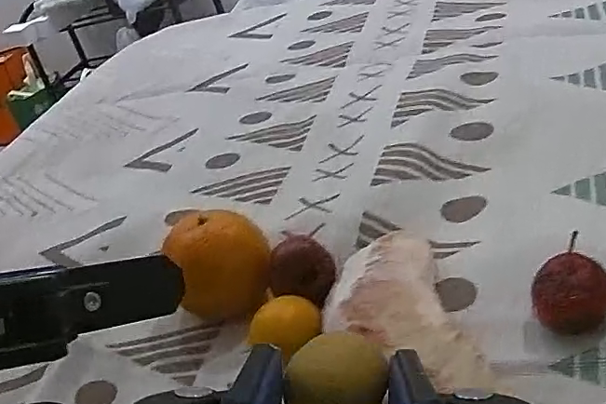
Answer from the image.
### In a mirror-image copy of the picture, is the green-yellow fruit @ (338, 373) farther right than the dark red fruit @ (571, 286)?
Yes

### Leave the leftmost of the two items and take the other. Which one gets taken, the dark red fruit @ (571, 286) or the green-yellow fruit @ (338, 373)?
The dark red fruit

